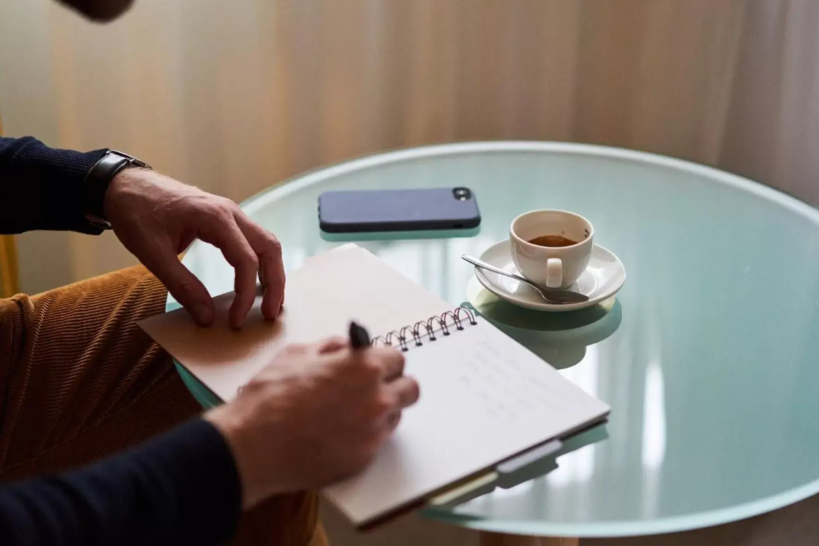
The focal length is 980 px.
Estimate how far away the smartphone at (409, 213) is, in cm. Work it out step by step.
Opposite edges: (318, 213), (479, 209)
Actual size across the view ≈ 18.6 cm
Size in the image = √((479 - 318)² + (213 - 209)²) = 161 px
Distance = focal length × actual size / size in the image = 980 × 18.6 / 161 = 113.2 cm
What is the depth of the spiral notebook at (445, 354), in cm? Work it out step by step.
Opposite edges: (140, 324), (607, 412)
Actual size across the view ≈ 39.6 cm
Size in the image = √((607 - 140)² + (412 - 324)²) = 475 px
Distance = focal length × actual size / size in the image = 980 × 39.6 / 475 = 81.7 cm
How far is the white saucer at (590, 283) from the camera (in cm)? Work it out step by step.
Opposite edges: (474, 273), (625, 280)
Actual size across the view ≈ 15.0 cm
Size in the image = √((625 - 474)² + (280 - 273)²) = 151 px
Distance = focal length × actual size / size in the image = 980 × 15.0 / 151 = 97.4 cm
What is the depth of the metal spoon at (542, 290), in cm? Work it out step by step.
Opposite edges: (461, 258), (587, 301)
Actual size across the view ≈ 12.7 cm
Size in the image = √((587 - 461)² + (301 - 258)²) = 133 px
Distance = focal length × actual size / size in the image = 980 × 12.7 / 133 = 93.6 cm
